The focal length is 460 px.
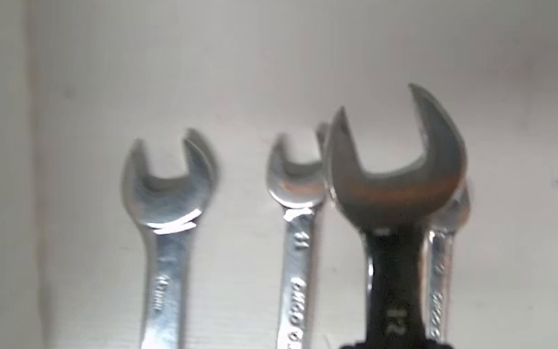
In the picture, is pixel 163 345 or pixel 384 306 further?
pixel 163 345

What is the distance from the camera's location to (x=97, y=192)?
0.657 feet

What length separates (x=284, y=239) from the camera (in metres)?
0.200

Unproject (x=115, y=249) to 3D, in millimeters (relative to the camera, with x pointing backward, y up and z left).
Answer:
(-203, -25, 59)

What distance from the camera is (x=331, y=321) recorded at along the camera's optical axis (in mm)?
203

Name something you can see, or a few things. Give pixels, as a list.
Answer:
- wrench (396, 187)

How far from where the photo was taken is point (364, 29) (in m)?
0.188

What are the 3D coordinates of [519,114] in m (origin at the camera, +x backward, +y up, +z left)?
(-0.189, 0.024, -0.108)

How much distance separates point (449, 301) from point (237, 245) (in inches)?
3.69

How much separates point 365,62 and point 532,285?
0.121 meters

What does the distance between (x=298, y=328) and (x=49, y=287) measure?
0.094 meters

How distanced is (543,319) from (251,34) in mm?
175

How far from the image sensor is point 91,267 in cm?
20.4

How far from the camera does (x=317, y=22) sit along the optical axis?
0.189m

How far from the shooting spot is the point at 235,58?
0.630 feet

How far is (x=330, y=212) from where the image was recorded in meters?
0.197

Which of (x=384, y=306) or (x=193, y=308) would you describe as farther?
(x=193, y=308)
